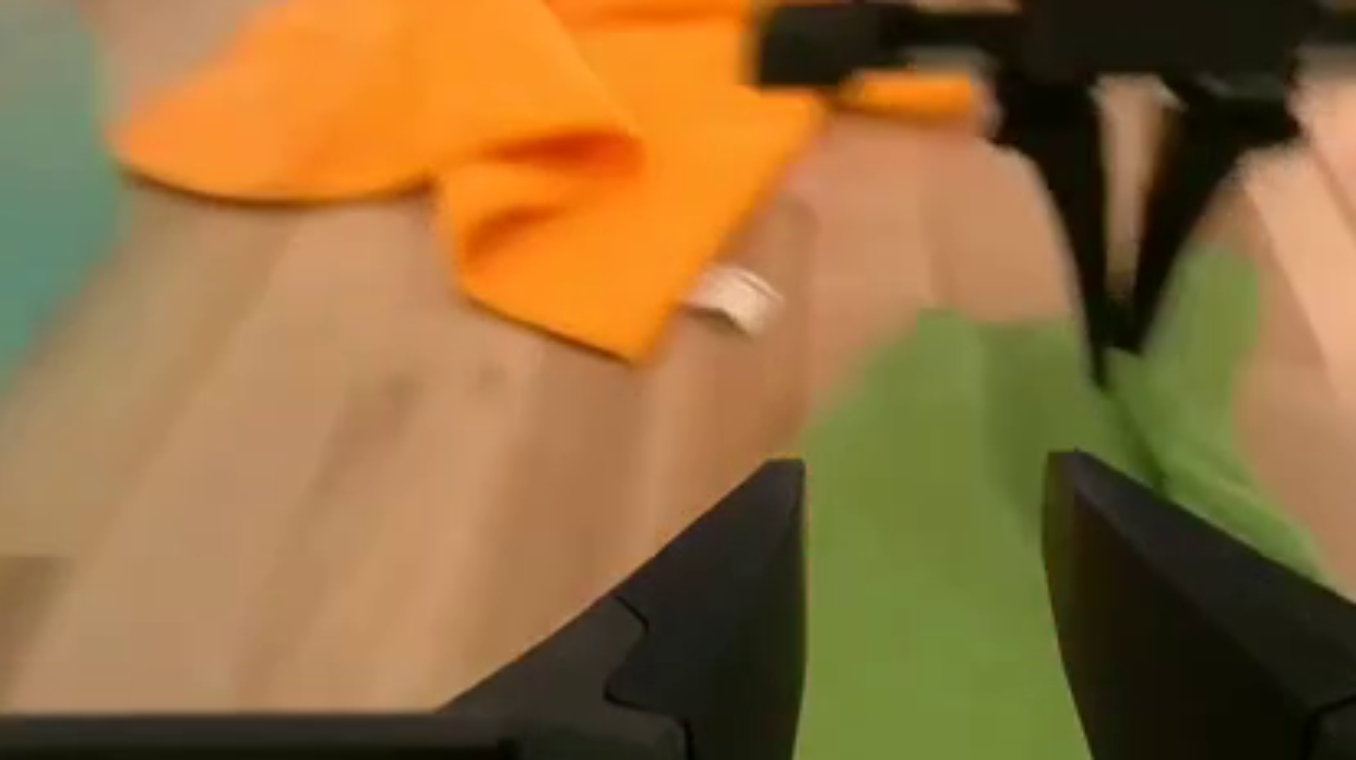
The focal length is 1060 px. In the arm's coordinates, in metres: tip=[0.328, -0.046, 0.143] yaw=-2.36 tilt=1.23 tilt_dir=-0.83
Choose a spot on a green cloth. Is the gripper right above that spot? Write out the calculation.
Green cloth: pixel (918, 578)
Going straight down, the gripper lands: below the image
Error right in the image ≈ 0.031 m
Error up in the image ≈ 0.100 m
Image right, in the arm's axes = (cos(yaw), sin(yaw)) = (cos(-2.36), sin(-2.36)) = (-0.710, -0.704)
Image up, in the arm's axes = (-sin(yaw), cos(yaw)) = (0.704, -0.710)
Move = error right × image right + error up × image up = 0.031 × (-0.710, -0.704) + 0.100 × (0.704, -0.710) = (0.048, -0.093) m
New position = tip + move = (0.328, -0.046) + (0.048, -0.093) = (0.376, -0.139) m
Length of the move = √(0.048² + (-0.093)²) = 0.105 m
Lined up (within 0.02 m)? 0.105 ≥ 0.02, so no
